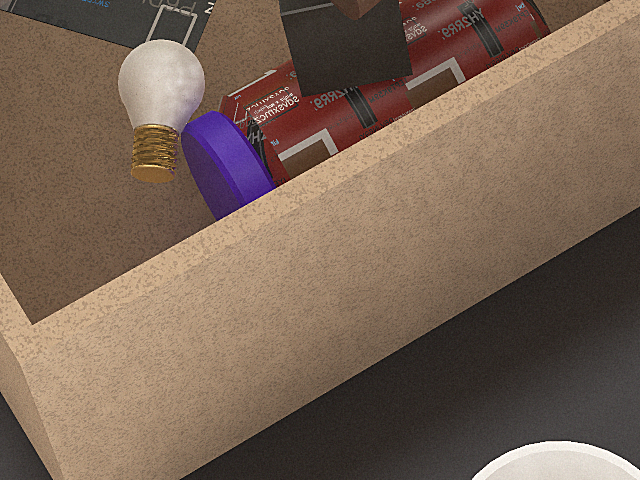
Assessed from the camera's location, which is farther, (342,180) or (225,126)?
(225,126)

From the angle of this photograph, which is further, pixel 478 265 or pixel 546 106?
pixel 478 265

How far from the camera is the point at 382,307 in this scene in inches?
27.34

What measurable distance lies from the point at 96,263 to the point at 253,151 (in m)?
0.089

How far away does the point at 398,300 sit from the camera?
698 mm

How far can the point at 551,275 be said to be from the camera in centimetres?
75.6

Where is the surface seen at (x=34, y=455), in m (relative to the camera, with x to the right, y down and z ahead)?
(-0.106, 0.080, 0.726)

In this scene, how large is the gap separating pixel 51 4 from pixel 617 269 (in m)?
0.255

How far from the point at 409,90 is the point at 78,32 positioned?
159 mm

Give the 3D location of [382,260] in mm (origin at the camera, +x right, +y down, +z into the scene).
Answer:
(21, 7, 656)

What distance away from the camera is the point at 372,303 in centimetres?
68.5

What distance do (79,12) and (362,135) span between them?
6.16 inches

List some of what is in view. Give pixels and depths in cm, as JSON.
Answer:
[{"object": "bulb", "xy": [159, 104], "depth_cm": 71.2}]

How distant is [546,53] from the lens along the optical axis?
60.2cm

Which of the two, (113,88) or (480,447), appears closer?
(480,447)

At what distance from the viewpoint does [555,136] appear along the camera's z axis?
654mm

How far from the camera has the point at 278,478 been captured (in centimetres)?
72.2

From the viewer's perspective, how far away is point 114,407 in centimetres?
62.7
